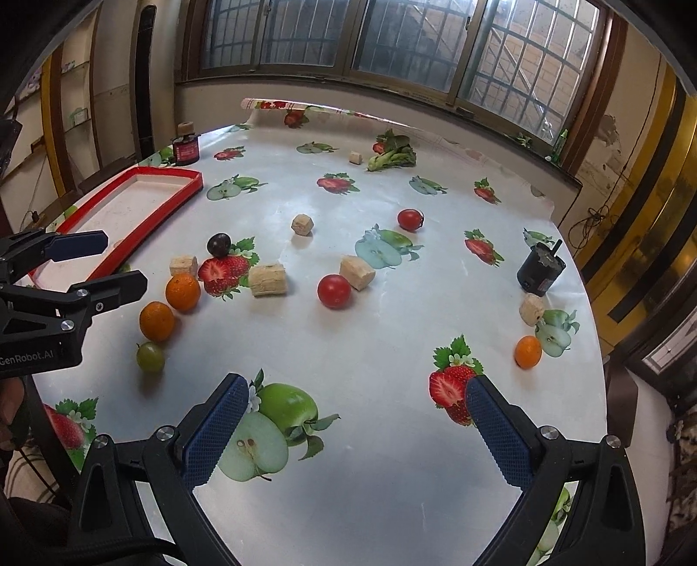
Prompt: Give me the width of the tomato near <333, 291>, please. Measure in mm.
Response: 33

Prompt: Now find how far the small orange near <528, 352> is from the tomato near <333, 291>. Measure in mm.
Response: 215

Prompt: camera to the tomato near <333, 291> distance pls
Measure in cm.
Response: 24.8

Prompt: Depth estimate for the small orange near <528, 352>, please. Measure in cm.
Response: 24.0

